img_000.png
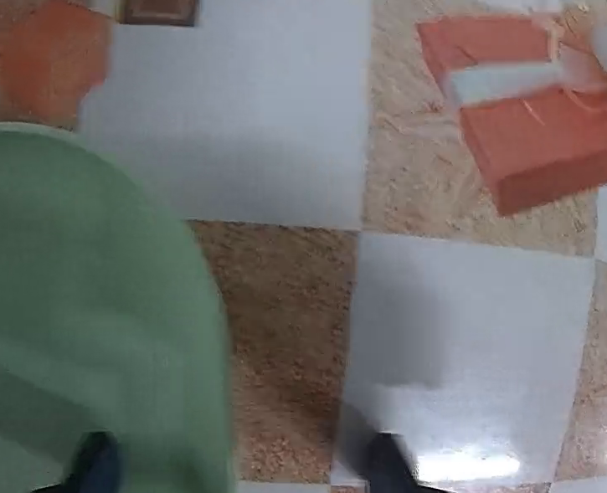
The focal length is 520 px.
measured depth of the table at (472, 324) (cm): 12
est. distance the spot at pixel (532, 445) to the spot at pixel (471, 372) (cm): 3
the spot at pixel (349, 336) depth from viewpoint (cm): 12
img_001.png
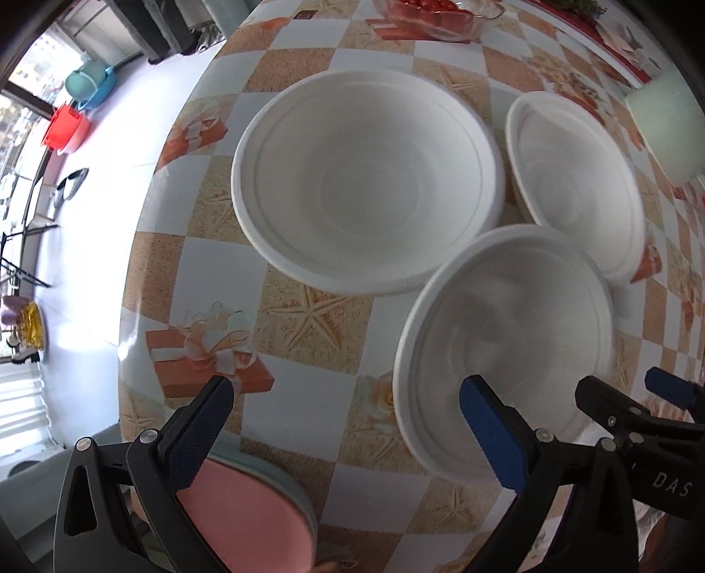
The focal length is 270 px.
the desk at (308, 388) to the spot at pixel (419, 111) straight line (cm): 18
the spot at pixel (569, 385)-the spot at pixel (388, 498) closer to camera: spot at pixel (569, 385)
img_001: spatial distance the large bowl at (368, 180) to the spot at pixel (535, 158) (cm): 13
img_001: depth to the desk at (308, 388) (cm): 16
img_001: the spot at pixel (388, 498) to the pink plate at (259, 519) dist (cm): 10
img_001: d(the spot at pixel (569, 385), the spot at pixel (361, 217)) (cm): 16
